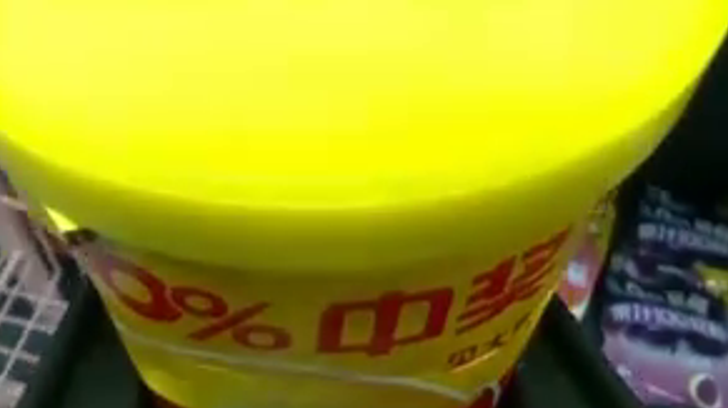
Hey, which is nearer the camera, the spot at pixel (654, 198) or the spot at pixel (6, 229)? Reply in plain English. The spot at pixel (6, 229) is in front.
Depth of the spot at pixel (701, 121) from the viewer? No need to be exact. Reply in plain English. 81 cm.
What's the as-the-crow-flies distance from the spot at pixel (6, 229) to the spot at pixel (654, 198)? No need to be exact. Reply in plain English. Best guess: 58 cm.
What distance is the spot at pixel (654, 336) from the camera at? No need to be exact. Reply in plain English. It's roughly 68 cm from the lens.
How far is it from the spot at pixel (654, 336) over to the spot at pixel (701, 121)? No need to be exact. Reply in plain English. My estimate is 23 cm.
